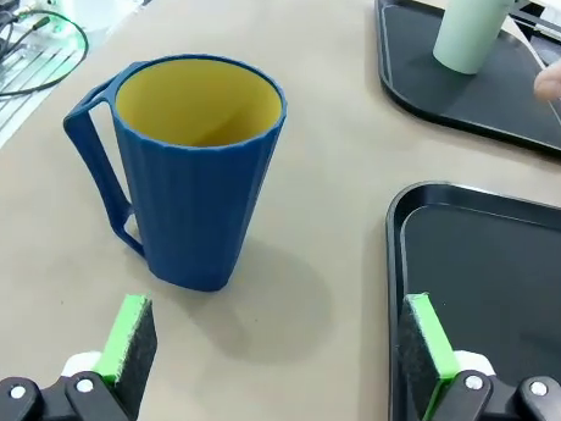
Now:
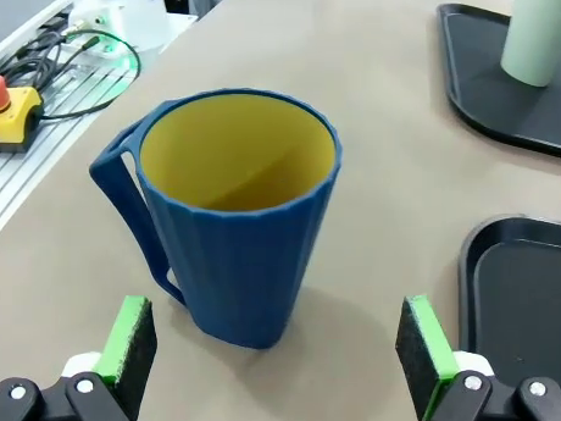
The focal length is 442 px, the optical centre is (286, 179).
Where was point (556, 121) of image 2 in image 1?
[483, 105]
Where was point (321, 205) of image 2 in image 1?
[268, 150]
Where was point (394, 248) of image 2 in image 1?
[329, 208]
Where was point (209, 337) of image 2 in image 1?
[162, 282]
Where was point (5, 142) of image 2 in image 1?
out of view
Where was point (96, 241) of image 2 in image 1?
[57, 199]
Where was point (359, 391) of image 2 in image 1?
[300, 329]
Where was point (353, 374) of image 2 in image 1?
[294, 314]
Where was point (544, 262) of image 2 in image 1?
[467, 225]
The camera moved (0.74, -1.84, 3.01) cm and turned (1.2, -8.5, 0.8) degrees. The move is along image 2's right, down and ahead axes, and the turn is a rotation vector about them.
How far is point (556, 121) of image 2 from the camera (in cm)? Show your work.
In image 1: (483, 105)
Lens distortion: too large to triangulate
Depth by eye ≈ 40.4 cm
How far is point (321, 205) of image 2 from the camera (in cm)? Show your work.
In image 1: (268, 150)
Lens distortion: small
Corrected for the turn = (268, 150) rotated by (-1.2, 8.5, -0.8) degrees = (333, 159)
Parallax in y = 159 - 205 = -46 px
Pixels from centre = 159 - 179 = -20 px
Depth = (focal length · move down - pixels from centre · move ahead) / parallax = (442 · (-1.84) - (-20) · 3.01) / (-46) = (-813.28 - (-60.2)) / (-46) = -753.08 / (-46) = 16.4 cm
